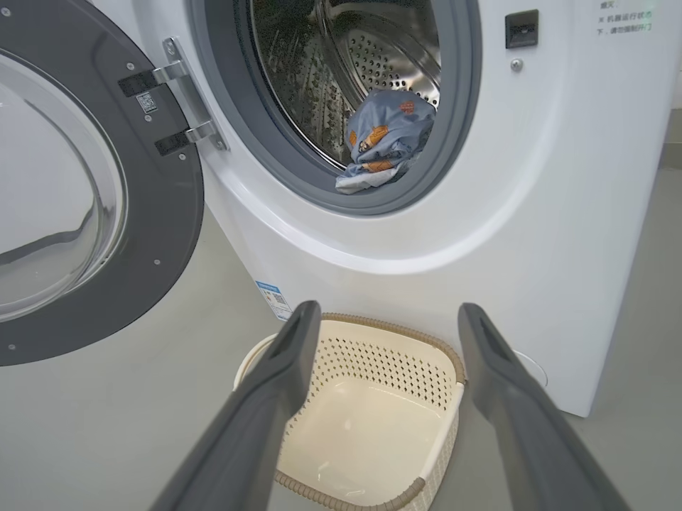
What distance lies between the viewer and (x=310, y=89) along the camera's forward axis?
22.43 inches

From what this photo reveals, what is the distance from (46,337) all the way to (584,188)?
1.978 feet

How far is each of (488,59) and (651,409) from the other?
1.446 ft

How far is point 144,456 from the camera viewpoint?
0.563 m

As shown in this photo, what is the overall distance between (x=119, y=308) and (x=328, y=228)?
297 mm

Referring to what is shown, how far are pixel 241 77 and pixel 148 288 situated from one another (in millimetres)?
302

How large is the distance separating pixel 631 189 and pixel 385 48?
19.47 inches

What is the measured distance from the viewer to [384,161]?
0.403 m

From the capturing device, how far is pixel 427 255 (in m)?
0.375

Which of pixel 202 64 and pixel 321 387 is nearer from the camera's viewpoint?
pixel 202 64

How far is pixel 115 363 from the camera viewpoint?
781 mm

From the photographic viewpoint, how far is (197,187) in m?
0.472

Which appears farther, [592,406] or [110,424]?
[110,424]

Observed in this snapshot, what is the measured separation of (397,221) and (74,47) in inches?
14.84

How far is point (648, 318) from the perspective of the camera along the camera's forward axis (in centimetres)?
44.8

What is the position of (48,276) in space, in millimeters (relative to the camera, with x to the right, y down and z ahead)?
(-338, 24, 424)

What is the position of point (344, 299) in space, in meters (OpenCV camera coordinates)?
(0.008, 0.065, 0.508)

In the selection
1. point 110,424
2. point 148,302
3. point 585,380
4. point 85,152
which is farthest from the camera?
point 110,424

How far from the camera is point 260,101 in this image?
0.449 meters

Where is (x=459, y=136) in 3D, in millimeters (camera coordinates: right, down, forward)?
(101, -100, 279)

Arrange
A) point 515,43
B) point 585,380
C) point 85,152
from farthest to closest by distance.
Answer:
point 85,152 → point 585,380 → point 515,43

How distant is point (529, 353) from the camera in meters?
0.354

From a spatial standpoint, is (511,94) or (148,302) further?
(148,302)
